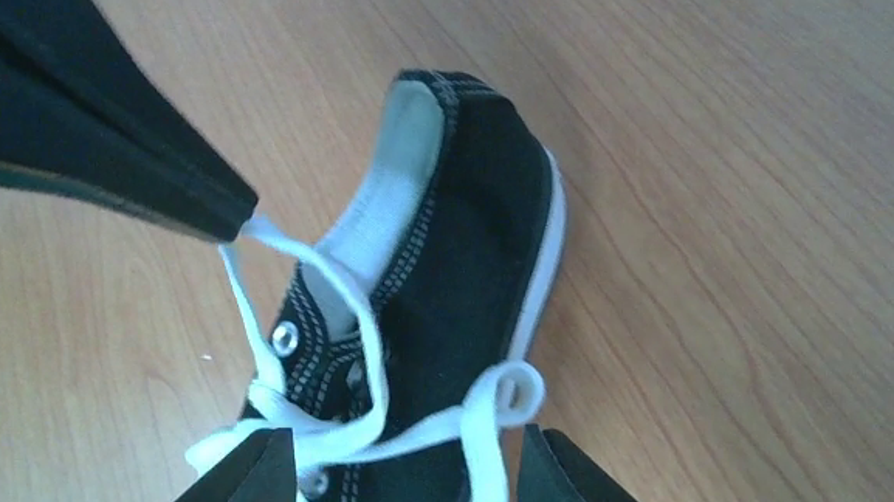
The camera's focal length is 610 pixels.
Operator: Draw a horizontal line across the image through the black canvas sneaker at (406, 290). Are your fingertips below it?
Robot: Yes.
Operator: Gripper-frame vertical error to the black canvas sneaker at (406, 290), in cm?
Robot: 2.4 cm down.
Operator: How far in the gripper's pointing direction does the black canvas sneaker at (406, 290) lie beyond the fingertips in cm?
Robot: About 9.7 cm.
